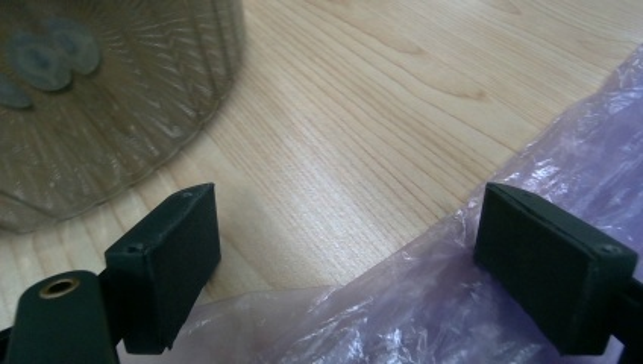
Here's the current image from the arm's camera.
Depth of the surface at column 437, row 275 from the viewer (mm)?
96 mm or so.
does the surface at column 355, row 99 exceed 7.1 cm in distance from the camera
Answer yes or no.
Yes
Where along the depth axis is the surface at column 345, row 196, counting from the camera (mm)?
Around 109 mm.
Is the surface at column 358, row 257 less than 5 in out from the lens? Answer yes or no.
Yes
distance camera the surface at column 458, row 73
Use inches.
That's 5 in.
